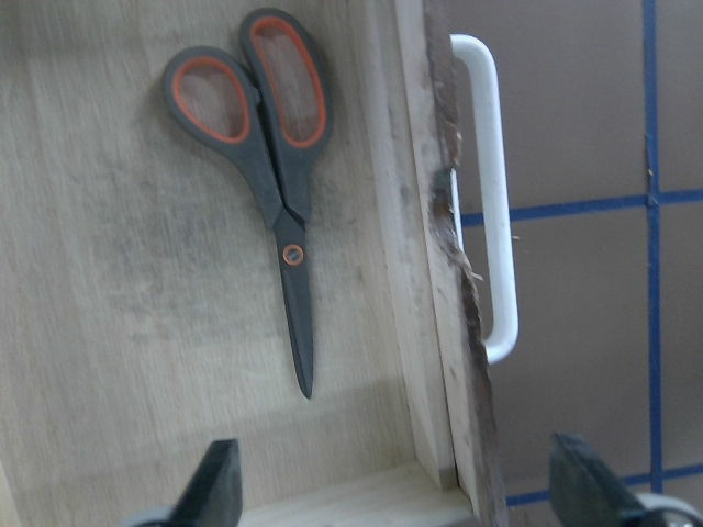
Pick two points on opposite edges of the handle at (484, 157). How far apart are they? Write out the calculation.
Real size ≈ 15.9 cm
Edge pixels: (471, 36), (507, 355)
Size in pixels = √((507 - 471)² + (355 - 36)²) = 321 px
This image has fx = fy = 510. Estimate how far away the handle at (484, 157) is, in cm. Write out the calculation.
Distance from the camera = focal length · real size / size in pixels = 510 · 15.9 / 321 = 25.3 cm
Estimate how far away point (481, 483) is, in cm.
24.4
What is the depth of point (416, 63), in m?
0.225
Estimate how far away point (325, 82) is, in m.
0.258
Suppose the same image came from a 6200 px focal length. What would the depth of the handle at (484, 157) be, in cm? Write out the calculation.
Distance from the camera = focal length · real size / size in pixels = 6200 · 15.9 / 321 = 307.1 cm
